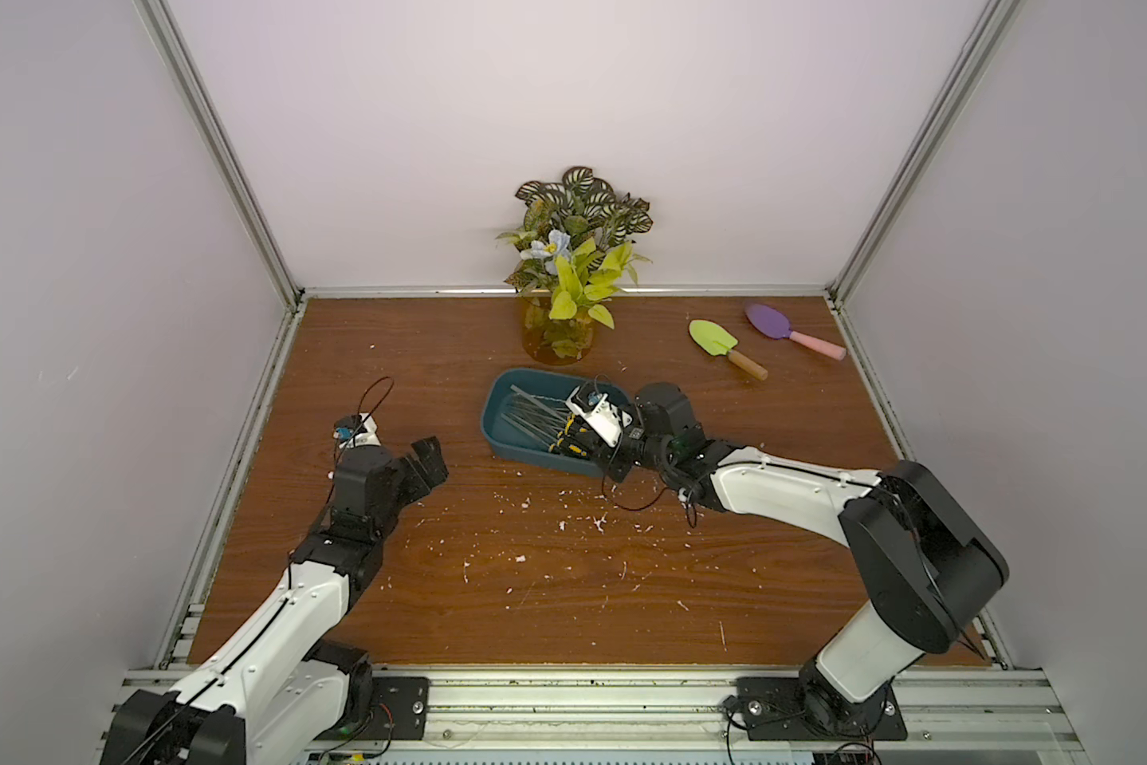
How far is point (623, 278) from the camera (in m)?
0.982
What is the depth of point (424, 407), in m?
1.104
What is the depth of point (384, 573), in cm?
87.5
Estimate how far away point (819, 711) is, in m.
0.656
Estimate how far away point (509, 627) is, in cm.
82.3
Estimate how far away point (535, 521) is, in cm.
93.0
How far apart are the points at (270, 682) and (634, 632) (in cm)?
50.5
